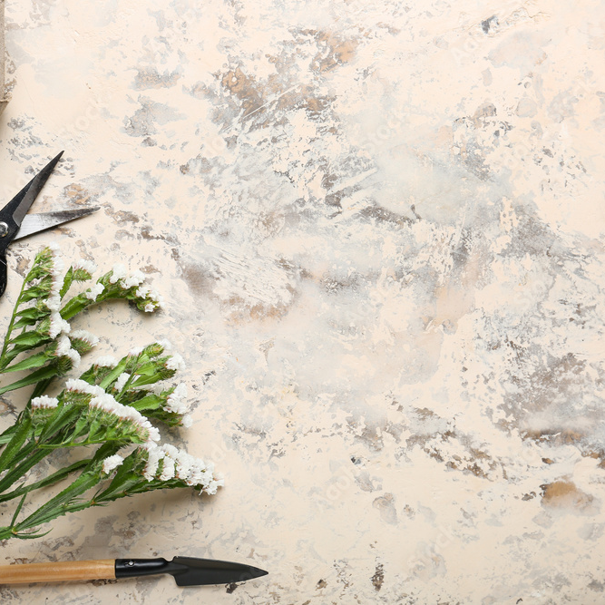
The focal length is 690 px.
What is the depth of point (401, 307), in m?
0.36
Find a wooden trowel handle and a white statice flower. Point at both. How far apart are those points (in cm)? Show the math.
Wooden trowel handle: pixel (12, 575), depth ≈ 33.4 cm
White statice flower: pixel (180, 468), depth ≈ 32.0 cm
Offset across the image ≈ 10.0 cm
Depth offset = 33.4 - 32.0 = 1.4 cm
Straight-line distance = sqrt(offset across the image^2 + depth offset^2) = sqrt(10.0^2 + 1.4^2) = 10.1 cm
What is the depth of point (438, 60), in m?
0.36
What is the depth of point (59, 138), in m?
0.35
